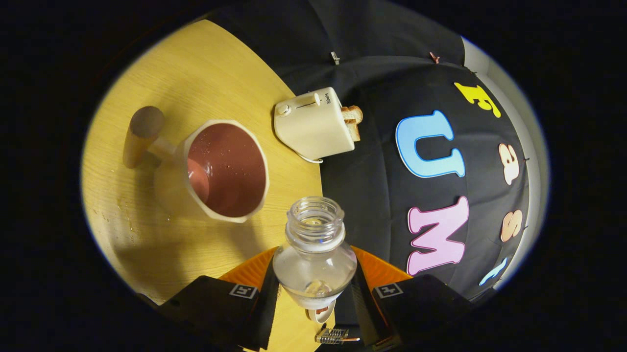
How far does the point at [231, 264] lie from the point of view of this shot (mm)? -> about 178mm
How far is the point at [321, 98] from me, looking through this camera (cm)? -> about 30.8cm
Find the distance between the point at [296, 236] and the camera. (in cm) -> about 8.9cm
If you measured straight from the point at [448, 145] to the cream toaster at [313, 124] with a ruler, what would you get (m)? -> about 0.601m
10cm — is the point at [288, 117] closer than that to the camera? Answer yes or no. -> no
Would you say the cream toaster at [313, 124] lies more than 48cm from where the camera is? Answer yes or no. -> no
